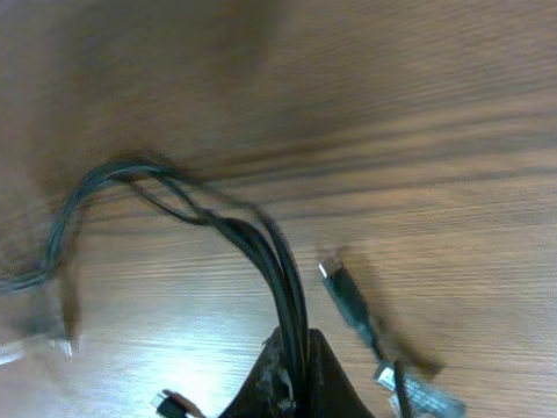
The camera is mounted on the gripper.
### Please report the distance between the lens and pixel x=263, y=316. Use millimetres. Roughly is fine. Spell it out.
One hundred ninety-two millimetres.

### From this vantage point, how far off is pixel x=53, y=383, in millimetres? Roughly is fine. Spell it out.
Three hundred millimetres.

### Compute the depth difference, pixel x=366, y=357 minus pixel x=496, y=116. Use millimetres. Roughly is fine. Spell it out.
Thirty-six millimetres.

### distance camera pixel x=170, y=398
Use millimetres. Roughly is fine. Spell it out.
Two hundred thirty-six millimetres.

### Estimate how far from the lens pixel x=390, y=216 is. Use millimetres. Roughly is fine. Spell it out.
One hundred fifty-four millimetres.

### How far is pixel x=263, y=316 located from pixel x=470, y=160, in millimetres? Roughly is fine. Spell it out.
One hundred twenty-one millimetres.

